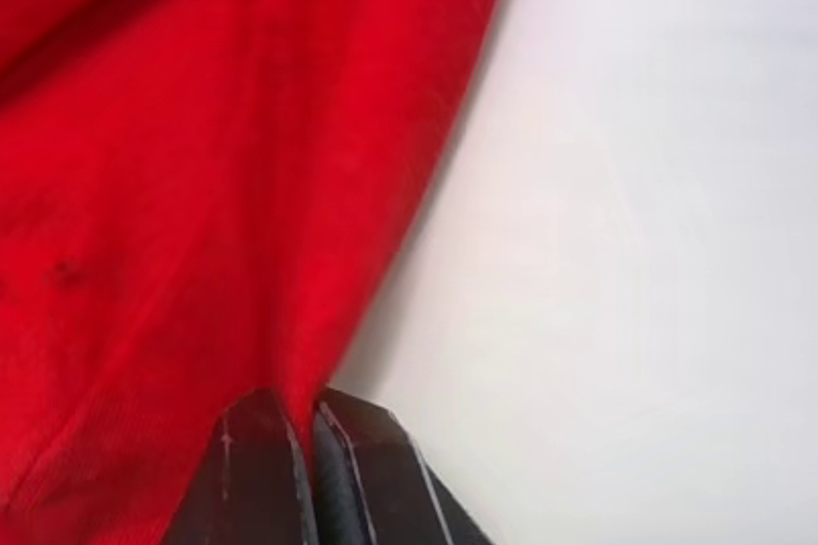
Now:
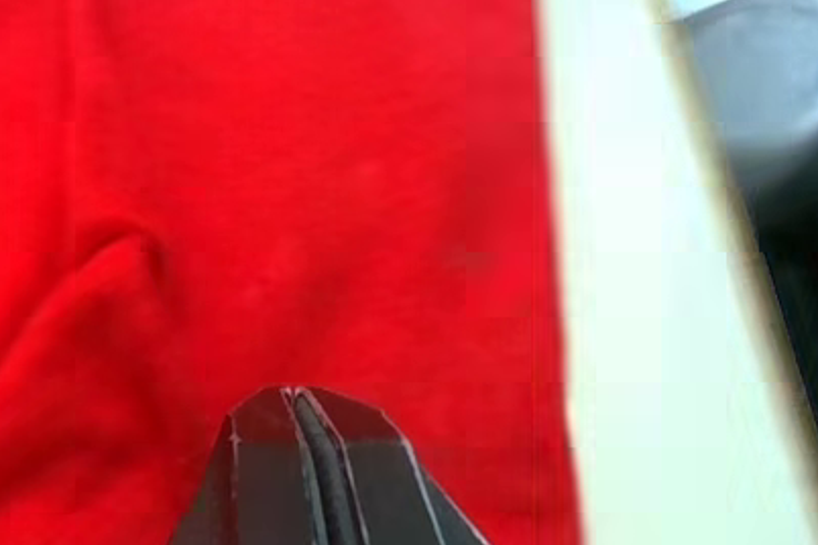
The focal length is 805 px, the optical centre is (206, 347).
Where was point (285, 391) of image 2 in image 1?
moved
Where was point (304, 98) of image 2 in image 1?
out of view
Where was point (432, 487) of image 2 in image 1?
on the gripper
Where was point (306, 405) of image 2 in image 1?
moved
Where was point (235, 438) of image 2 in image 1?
on the gripper
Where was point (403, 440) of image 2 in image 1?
on the gripper
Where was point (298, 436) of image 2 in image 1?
on the gripper
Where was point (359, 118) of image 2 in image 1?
out of view
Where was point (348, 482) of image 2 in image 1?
on the gripper
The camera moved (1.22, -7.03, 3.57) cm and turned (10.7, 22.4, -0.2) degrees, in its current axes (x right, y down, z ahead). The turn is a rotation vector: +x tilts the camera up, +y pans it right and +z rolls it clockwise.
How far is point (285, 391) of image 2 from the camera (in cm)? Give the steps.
Match in image 1: it moved, so can't triangulate
Estimated depth: about 8.1 cm
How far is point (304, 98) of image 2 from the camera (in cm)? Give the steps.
Match in image 1: out of view, so can't triangulate
Estimated depth: about 11.9 cm
